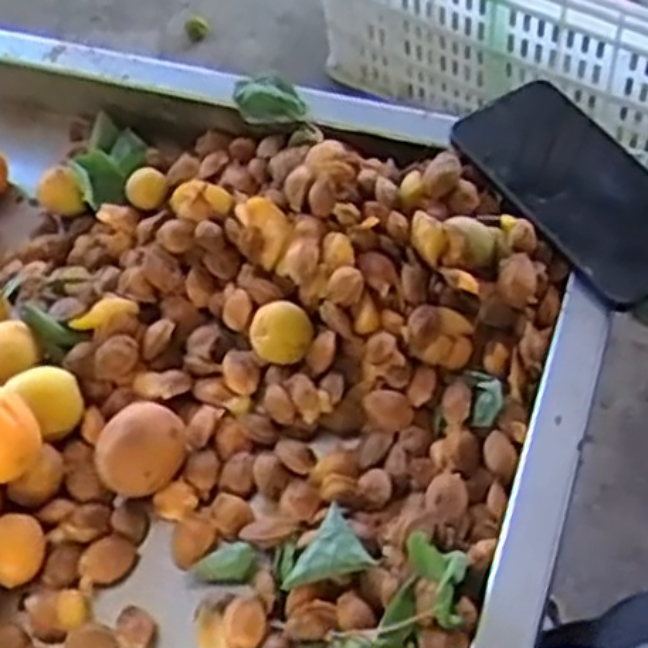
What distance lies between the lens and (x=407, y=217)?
0.57m

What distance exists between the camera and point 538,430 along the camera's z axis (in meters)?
0.50

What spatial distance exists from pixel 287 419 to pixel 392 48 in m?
0.80

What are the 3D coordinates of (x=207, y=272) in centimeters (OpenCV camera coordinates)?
(-7.1, -3.2, 61.9)

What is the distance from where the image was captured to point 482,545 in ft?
1.63

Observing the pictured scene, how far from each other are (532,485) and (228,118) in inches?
12.47

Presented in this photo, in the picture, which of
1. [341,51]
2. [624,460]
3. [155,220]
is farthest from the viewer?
[341,51]

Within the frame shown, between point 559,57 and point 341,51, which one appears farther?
point 341,51

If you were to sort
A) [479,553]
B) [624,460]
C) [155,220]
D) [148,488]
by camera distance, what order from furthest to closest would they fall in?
1. [624,460]
2. [155,220]
3. [148,488]
4. [479,553]

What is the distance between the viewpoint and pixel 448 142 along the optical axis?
61.2cm

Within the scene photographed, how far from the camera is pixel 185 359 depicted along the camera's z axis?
0.59m

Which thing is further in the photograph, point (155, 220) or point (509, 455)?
point (155, 220)

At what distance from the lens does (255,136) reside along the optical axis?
651mm

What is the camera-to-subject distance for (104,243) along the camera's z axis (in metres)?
0.63

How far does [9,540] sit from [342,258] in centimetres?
23.1

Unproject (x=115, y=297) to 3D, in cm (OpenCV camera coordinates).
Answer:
(-12.4, -1.6, 60.4)

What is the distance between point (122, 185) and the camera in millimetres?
648

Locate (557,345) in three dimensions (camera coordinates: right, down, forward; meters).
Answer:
(0.120, 0.011, 0.512)

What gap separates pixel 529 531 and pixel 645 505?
1.947 feet

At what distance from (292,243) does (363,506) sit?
0.521 ft

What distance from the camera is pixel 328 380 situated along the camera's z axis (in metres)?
0.56

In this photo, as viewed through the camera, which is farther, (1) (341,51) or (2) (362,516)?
(1) (341,51)

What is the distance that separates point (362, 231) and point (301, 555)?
184 millimetres
